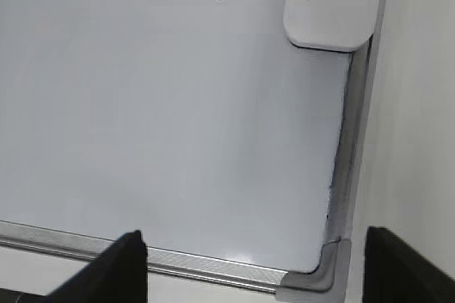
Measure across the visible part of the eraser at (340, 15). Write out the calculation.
Actual size ≈ 6.5 cm
Edges: (283, 15), (376, 15)
Apparent size = 376 - 283 = 93 px
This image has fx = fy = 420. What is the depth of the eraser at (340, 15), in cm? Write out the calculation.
Distance from the camera = focal length × actual size / apparent size = 420 × 6.5 / 93 = 29.4 cm
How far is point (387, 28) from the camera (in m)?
0.313
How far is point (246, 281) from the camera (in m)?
0.302
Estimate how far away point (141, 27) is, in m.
0.318
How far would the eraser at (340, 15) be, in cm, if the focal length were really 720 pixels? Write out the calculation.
Distance from the camera = focal length × actual size / apparent size = 720 × 6.5 / 93 = 50.3 cm
